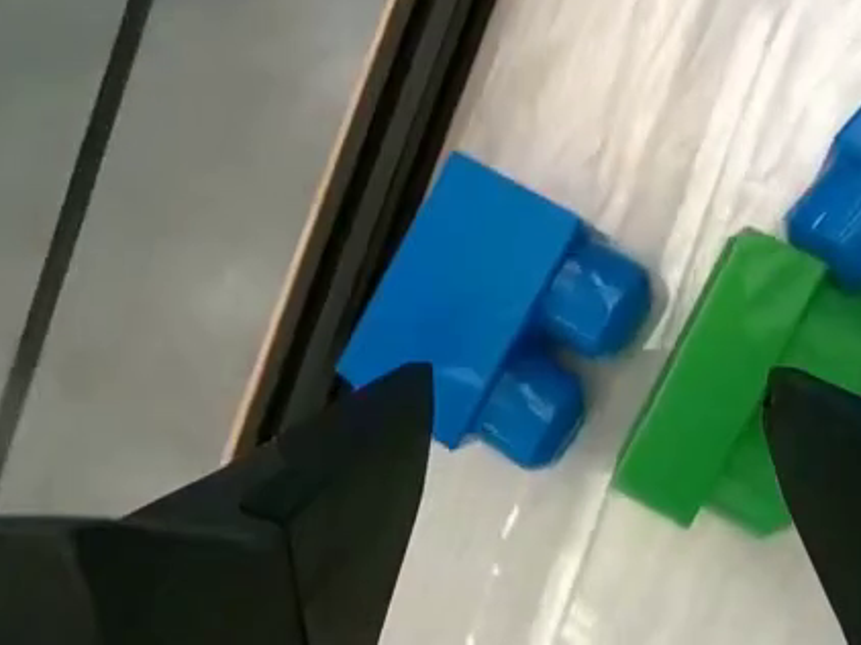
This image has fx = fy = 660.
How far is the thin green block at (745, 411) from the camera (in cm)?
13.5
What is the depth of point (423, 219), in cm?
16.0
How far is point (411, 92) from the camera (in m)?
0.185
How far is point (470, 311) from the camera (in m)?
0.155
